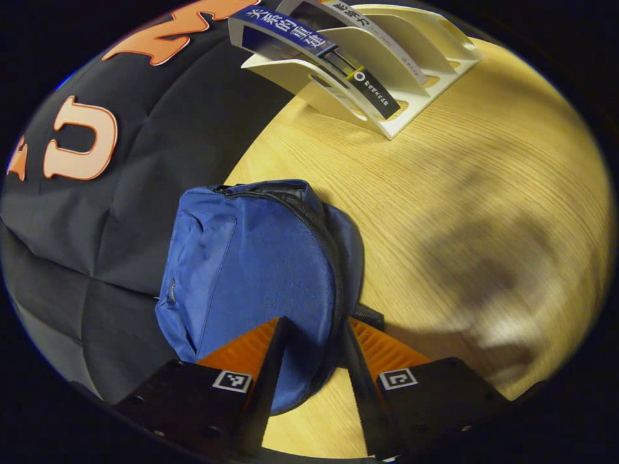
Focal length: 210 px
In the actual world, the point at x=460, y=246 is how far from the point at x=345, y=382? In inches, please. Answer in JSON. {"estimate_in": 6.0}
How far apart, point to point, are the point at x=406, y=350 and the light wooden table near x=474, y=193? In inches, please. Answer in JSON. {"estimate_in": 5.5}
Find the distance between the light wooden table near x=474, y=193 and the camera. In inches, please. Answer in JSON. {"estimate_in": 4.9}
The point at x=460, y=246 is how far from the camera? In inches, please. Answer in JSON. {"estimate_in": 4.7}
